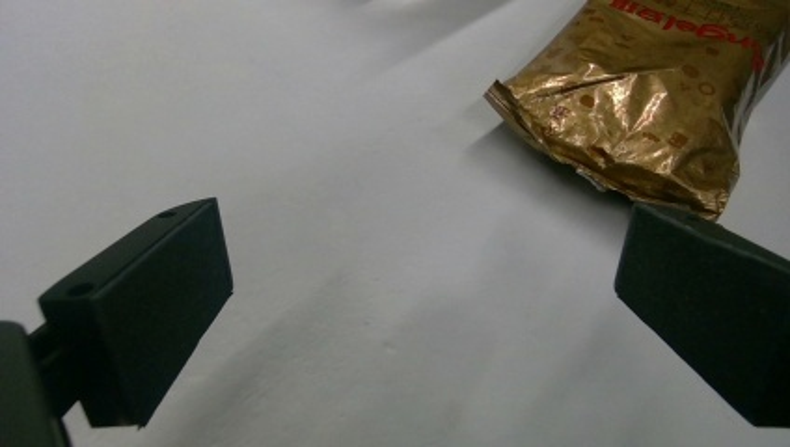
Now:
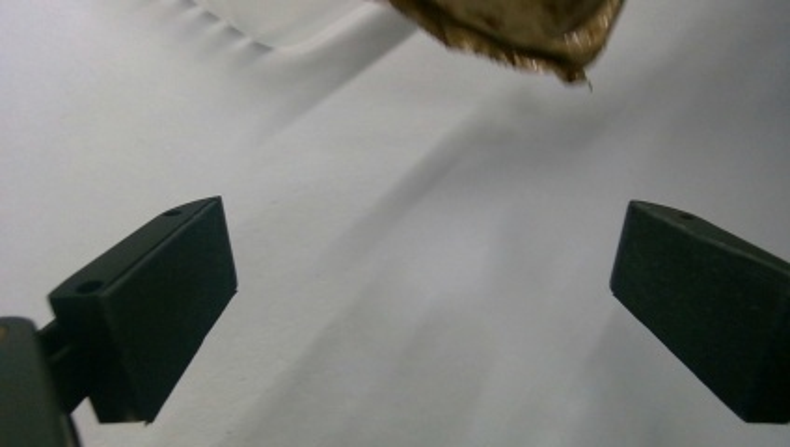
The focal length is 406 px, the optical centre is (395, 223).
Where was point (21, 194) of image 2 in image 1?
[124, 94]
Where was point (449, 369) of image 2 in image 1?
[571, 296]
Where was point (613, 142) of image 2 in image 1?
hidden
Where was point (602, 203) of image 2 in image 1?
hidden
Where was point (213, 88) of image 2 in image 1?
[313, 23]
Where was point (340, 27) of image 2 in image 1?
out of view
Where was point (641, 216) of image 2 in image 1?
on the gripper
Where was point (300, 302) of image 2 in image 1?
[422, 223]
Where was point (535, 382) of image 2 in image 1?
hidden
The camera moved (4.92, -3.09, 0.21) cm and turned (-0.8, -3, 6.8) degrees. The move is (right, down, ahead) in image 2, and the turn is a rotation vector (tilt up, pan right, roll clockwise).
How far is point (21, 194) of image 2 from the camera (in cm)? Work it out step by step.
Same point in image 1: (124, 94)
Lens distortion: small
With the camera's turn undone = (124, 94) rotated by (0.8, 3, -6.8) degrees = (140, 123)
Disparity in x = 140 - 21 = 119 px
Pixels from centre = 140 - 395 = -255 px
Depth = (focal length × move right - pixels from centre × move ahead) / disparity = (406 × 4.92 - (-255) × 0.21) / 119 = (1997.52 - (-53.55)) / 119 = 2051.07 / 119 = 17.2 cm
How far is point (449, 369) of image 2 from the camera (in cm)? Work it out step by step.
Same point in image 1: (571, 296)
Lens distortion: small
With the camera's turn undone = (571, 296) rotated by (0.8, 3, -6.8) degrees = (604, 269)
Disparity in x = 604 - 449 = 155 px
Pixels from centre = 604 - 395 = 209 px
Depth = (focal length × move right - pixels from centre × move ahead) / disparity = (406 × 4.92 - 209 × 0.21) / 155 = (1997.52 - 43.89) / 155 = 1953.63 / 155 = 12.6 cm
